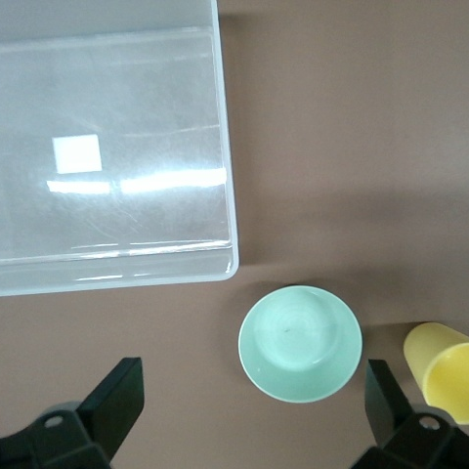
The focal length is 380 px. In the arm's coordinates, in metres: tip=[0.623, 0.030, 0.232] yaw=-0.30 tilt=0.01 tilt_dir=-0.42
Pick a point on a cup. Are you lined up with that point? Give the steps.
Cup: at (462, 375)
Spot straight below the gripper: (265, 277)
Offset right in the picture ≈ 0.199 m
Offset up in the picture ≈ -0.100 m
Picture right, in the arm's axes = (cos(yaw), sin(yaw)) = (cos(-0.30), sin(-0.30)) = (0.955, -0.296)
Picture up, in the arm's axes = (-sin(yaw), cos(yaw)) = (0.296, 0.955)
Move = offset right × picture right + offset up × picture up = 0.199 × (0.955, -0.296) + (-0.100) × (0.296, 0.955) = (0.160, -0.154) m
New position = tip + move = (0.623, 0.030) + (0.160, -0.154) = (0.783, -0.124) m
Distance to move = √(0.160² + (-0.154)²) = 0.222 m
Lined up (within 0.02 m)? 0.222 ≥ 0.02, so no
